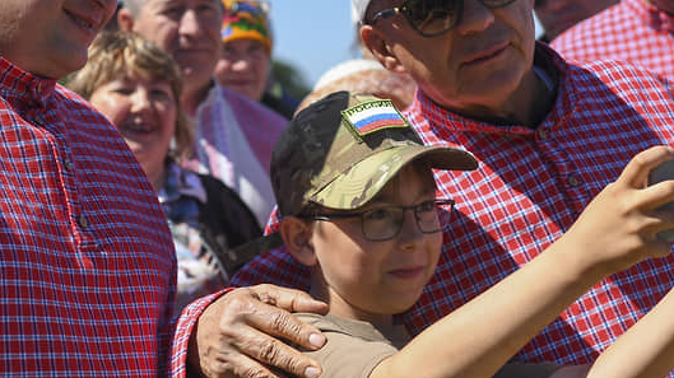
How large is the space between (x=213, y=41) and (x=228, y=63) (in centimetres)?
81

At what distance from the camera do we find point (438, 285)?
8.58 feet

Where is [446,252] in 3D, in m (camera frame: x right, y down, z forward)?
(0.25, 0.15, 2.62)

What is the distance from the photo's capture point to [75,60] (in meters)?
2.37

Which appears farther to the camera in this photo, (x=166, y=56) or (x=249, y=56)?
(x=249, y=56)

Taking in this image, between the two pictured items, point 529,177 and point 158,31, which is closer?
point 529,177

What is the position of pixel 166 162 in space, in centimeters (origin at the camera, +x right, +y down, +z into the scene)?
(-66, -10, 429)

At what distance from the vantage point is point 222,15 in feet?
17.5

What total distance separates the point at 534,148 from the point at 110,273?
1.05 metres

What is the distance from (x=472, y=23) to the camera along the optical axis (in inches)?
99.8

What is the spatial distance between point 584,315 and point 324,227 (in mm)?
631

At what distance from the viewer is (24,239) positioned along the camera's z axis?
7.04 feet

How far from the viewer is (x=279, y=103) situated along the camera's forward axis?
6602 millimetres

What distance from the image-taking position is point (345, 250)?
93.3 inches

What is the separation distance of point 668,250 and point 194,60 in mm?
3522

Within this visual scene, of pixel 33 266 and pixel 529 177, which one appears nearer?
pixel 33 266

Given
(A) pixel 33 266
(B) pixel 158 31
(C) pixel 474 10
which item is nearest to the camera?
(A) pixel 33 266

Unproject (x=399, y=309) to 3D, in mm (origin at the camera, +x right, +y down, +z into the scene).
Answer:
(133, 259, 2422)

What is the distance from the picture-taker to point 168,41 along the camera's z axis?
5142mm

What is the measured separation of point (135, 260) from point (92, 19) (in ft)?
1.74

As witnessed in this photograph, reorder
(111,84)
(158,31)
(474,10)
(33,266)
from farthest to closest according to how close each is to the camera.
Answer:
(158,31) → (111,84) → (474,10) → (33,266)

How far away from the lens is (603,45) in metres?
3.94

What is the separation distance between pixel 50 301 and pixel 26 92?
1.61 ft
